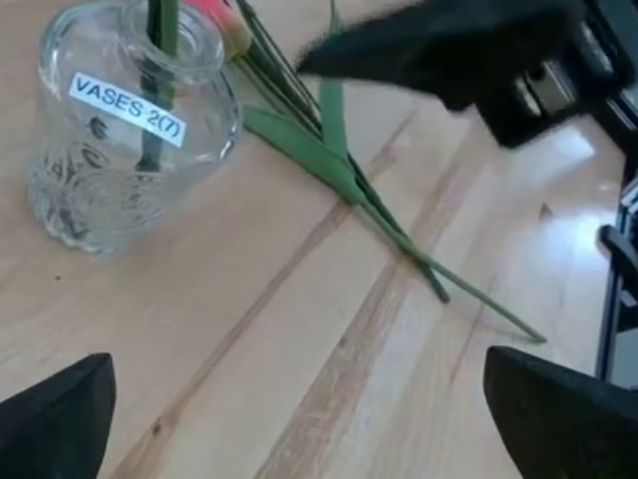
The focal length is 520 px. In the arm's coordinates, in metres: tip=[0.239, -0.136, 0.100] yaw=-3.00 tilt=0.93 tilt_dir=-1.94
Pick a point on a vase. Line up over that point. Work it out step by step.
Vase: pixel (124, 134)
Going straight down, the gripper lands at: (115, 431)
Offset right in the image ≈ -0.031 m
Offset up in the image ≈ 0.075 m
Image right, in the arm's axes = (cos(yaw), sin(yaw)) = (cos(-3.00), sin(-3.00)) = (-0.990, -0.141)
Image up, in the arm's axes = (-sin(yaw), cos(yaw)) = (0.141, -0.990)
Move = offset right × image right + offset up × image up = -0.031 × (-0.990, -0.141) + 0.075 × (0.141, -0.990) = (0.041, -0.070) m
New position = tip + move = (0.239, -0.136) + (0.041, -0.070) = (0.280, -0.206) m
Length of the move = √(0.041² + (-0.070)²) = 0.081 m
Lined up already (within 0.02 m)? 0.081 ≥ 0.02, so no
